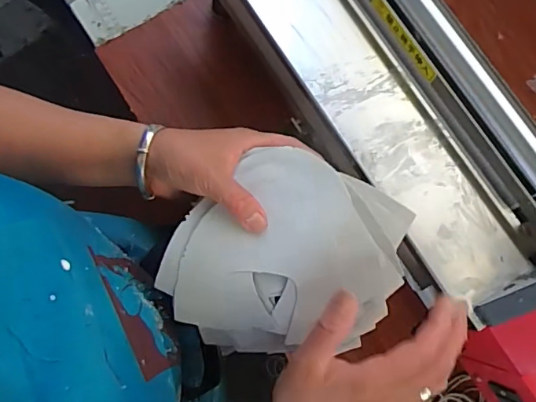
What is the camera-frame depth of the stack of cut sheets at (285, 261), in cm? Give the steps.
Opposite edges: (155, 278), (403, 278)
Physical span across the view ≈ 20.2 cm
Span in the image = 403 − 155 = 248 px
Focal length ≈ 500 px
Depth = focal length × physical span ÷ span in the image = 500 × 20.2 ÷ 248 = 40.7 cm
